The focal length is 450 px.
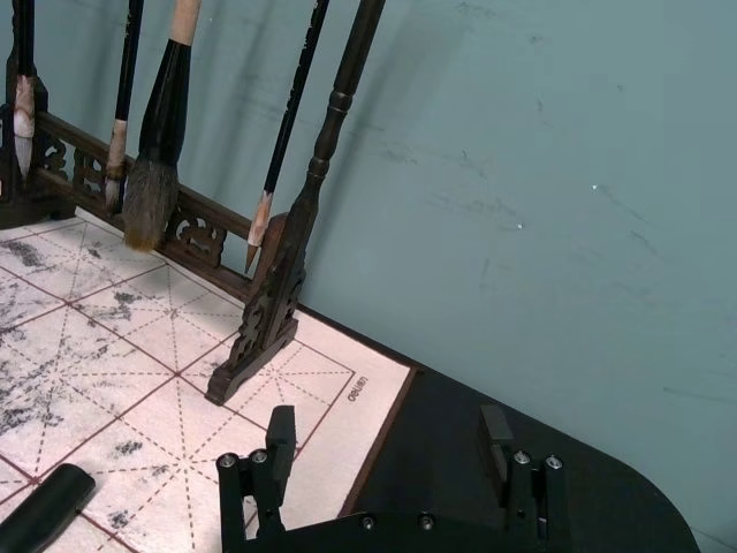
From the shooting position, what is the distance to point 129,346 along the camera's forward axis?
315 mm

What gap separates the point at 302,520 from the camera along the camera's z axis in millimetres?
251

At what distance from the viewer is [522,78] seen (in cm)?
34.0

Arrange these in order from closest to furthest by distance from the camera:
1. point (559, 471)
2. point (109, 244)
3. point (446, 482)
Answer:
point (559, 471), point (446, 482), point (109, 244)

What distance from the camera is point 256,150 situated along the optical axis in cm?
42.1

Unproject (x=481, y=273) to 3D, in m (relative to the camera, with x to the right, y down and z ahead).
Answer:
(0.098, -0.004, 0.395)

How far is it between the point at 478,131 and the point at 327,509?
29.2 cm

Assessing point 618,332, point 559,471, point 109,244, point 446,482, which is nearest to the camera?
point 559,471

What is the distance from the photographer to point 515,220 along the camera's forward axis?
0.37 m

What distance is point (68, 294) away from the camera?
0.34 metres

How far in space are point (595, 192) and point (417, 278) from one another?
6.34 inches

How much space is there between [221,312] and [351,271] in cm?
12.2

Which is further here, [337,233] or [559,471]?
[337,233]

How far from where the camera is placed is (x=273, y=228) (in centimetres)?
29.4

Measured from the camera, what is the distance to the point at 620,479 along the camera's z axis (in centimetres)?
37.0

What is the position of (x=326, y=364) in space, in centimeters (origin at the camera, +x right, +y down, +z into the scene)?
(-3.6, 7.1, 37.2)

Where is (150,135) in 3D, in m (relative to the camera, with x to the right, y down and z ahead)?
(-0.139, -0.090, 0.283)

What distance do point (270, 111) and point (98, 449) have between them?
0.978 feet

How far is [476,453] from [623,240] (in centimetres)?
20.2

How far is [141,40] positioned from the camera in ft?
1.39

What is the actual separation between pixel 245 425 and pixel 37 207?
0.924 ft

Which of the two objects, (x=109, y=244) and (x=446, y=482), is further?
(x=109, y=244)

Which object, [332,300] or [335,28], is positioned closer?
[335,28]
